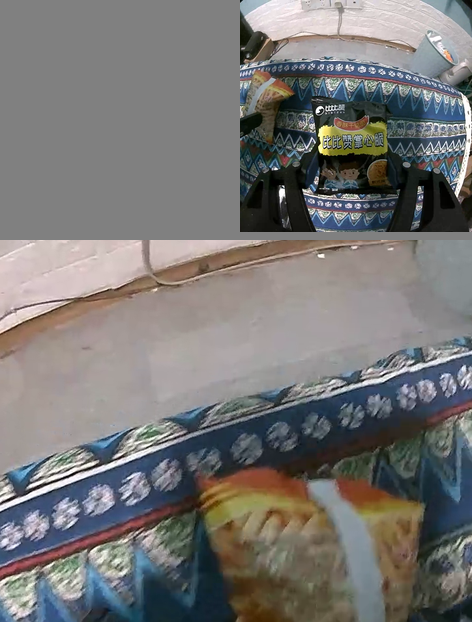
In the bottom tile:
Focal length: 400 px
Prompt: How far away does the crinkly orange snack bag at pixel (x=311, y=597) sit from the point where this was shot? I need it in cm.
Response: 9.8 cm from the camera.

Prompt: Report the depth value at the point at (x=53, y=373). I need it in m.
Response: Maybe 0.657 m.

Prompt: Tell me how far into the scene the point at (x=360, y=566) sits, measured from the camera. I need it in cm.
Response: Maybe 10.2 cm.

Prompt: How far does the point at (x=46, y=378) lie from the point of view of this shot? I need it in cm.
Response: Close to 65.4 cm.

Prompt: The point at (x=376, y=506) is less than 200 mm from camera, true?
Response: Yes

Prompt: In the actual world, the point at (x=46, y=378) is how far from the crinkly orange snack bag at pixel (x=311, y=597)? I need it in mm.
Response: I get 676 mm.

